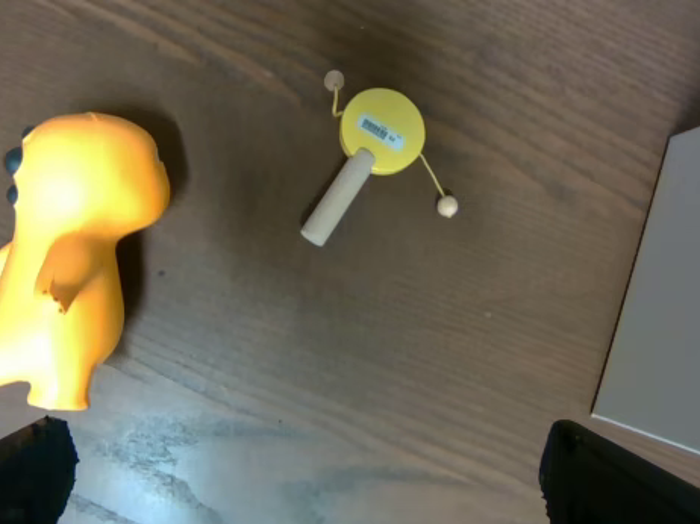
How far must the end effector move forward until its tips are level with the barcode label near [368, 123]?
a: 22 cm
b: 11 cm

a: 22 cm

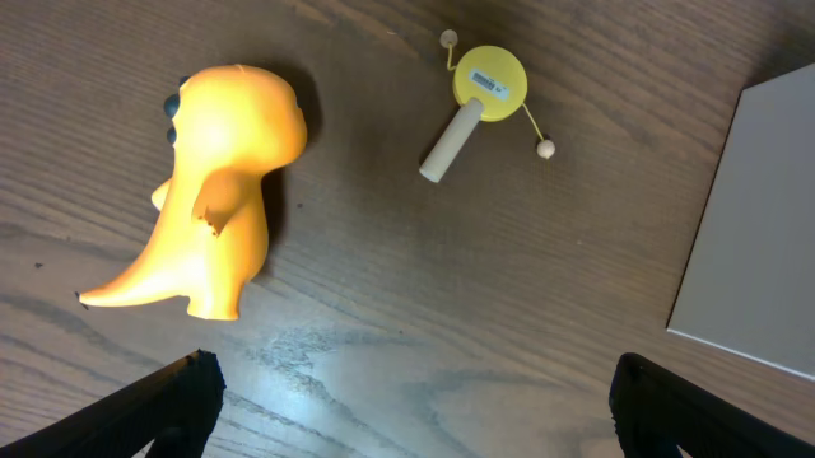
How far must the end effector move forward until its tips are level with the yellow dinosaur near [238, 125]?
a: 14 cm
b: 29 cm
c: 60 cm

a: 14 cm

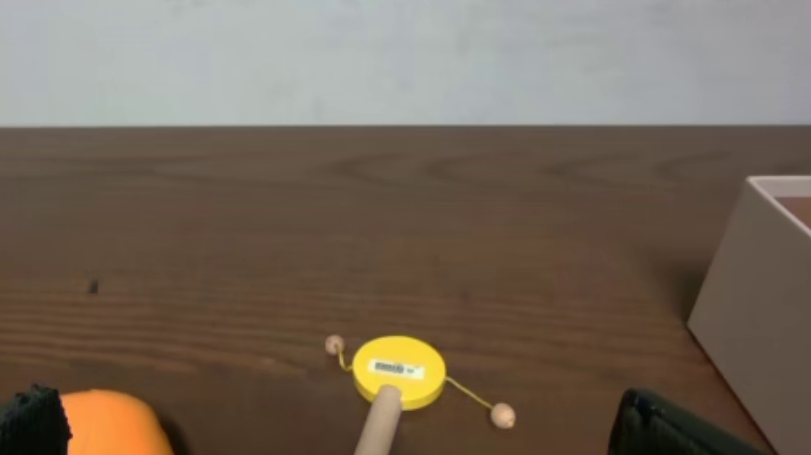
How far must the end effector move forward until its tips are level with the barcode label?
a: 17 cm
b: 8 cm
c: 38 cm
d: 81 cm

a: 17 cm

